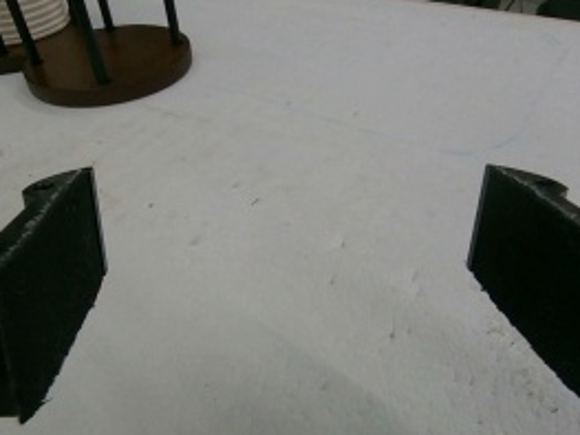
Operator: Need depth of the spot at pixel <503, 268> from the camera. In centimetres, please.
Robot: 10.1
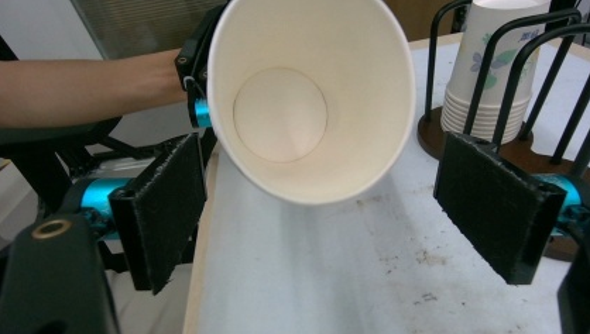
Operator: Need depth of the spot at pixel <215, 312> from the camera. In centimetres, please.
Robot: 22.3
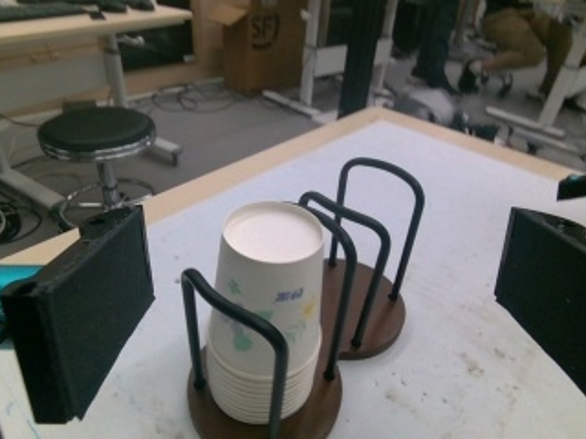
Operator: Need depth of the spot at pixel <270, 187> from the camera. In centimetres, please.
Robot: 50.9
